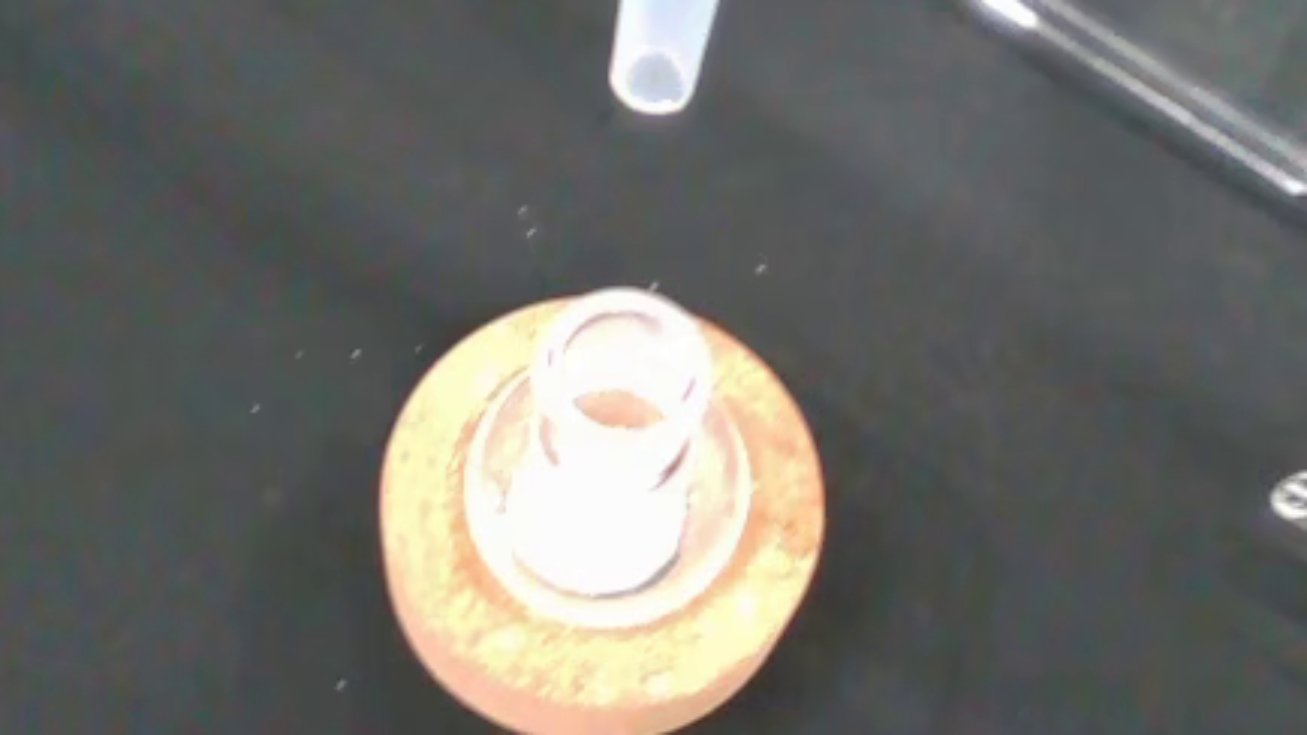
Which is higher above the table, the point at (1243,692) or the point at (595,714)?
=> The point at (595,714) is higher.
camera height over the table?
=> The camera is at 33.9 centimeters.
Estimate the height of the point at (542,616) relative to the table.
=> Its height is 2.8 centimeters.
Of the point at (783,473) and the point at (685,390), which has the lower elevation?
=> The point at (783,473) is lower.
